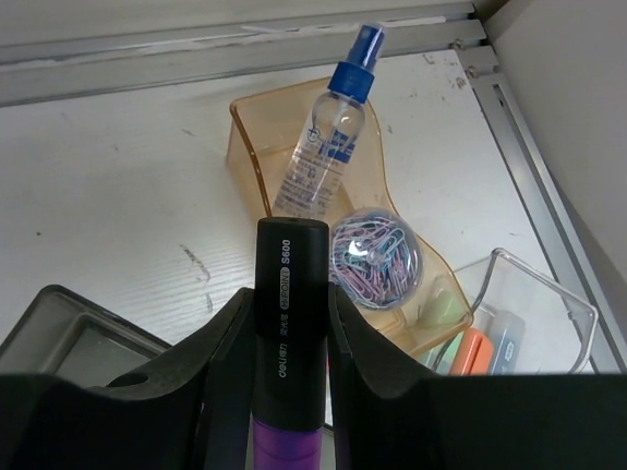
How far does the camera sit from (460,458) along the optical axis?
30 millimetres

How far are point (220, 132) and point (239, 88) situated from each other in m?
0.04

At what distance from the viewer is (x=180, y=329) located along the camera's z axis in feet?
0.82

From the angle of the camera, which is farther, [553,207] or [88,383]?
[553,207]

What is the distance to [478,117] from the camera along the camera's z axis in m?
0.36

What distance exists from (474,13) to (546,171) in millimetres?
170

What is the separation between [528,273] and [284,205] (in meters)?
0.21

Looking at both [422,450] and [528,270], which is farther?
[528,270]

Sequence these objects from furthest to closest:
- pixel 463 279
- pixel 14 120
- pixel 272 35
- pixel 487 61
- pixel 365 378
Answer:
pixel 487 61 → pixel 272 35 → pixel 463 279 → pixel 14 120 → pixel 365 378

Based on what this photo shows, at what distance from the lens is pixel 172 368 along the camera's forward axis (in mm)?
80

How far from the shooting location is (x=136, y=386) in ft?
0.22

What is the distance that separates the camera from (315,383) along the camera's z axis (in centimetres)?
13.5

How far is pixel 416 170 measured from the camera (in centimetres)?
32.9

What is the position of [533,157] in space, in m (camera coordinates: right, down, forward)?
(0.201, -0.071, 0.393)

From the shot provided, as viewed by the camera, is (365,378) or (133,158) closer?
(365,378)

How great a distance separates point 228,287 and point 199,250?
0.096 feet

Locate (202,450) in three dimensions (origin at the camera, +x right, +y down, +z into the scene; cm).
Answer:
(-1.7, 3.4, 6.6)

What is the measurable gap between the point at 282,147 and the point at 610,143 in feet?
0.90

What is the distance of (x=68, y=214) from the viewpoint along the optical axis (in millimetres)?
248

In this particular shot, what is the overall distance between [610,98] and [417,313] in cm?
24.3

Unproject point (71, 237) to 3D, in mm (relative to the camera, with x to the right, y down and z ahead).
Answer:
(-140, 1, 245)

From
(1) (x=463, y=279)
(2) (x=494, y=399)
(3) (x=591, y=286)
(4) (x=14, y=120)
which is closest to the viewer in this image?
(2) (x=494, y=399)

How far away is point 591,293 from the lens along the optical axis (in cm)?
37.0
